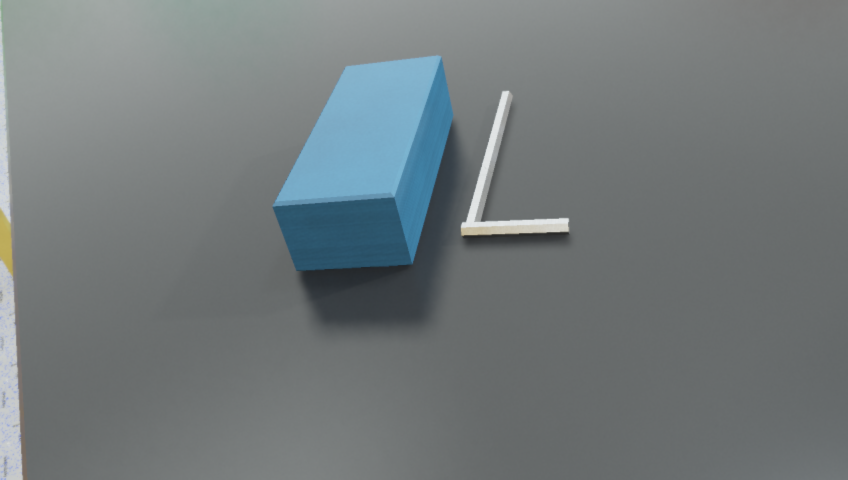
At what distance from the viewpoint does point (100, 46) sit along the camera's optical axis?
42.9 cm

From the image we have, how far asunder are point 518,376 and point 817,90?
0.473 ft

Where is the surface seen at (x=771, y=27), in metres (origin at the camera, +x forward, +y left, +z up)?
(0.298, -0.123, 0.075)

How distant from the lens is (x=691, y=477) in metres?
0.16

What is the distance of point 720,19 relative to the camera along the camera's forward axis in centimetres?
31.1

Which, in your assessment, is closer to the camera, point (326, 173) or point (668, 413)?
point (668, 413)

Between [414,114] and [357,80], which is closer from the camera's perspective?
[414,114]

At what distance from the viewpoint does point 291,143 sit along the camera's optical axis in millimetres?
301

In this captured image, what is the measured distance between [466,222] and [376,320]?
0.131 ft

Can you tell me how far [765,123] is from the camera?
25.0 centimetres

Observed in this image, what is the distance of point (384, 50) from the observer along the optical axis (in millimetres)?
351

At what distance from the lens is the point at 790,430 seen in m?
0.16

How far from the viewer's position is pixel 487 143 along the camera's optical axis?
0.27 m

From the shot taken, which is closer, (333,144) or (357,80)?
(333,144)

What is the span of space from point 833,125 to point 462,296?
12.1cm

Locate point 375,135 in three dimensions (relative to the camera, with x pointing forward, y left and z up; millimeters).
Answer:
(242, 14, 30)

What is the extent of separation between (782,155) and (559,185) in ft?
0.20
